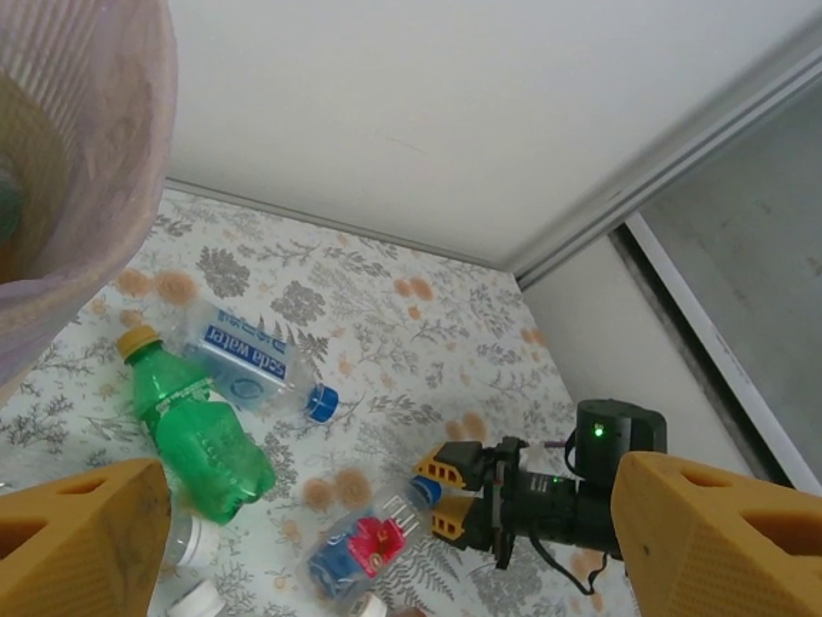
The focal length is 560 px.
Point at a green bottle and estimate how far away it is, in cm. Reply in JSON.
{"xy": [224, 470], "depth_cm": 40.3}
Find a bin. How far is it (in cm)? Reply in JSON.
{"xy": [53, 16], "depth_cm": 26.1}
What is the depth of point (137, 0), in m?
0.232
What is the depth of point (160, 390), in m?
0.407
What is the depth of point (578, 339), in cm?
100.9
